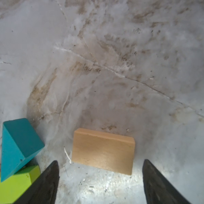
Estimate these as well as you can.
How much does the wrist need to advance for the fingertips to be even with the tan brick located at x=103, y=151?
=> Close to 1.4 cm.
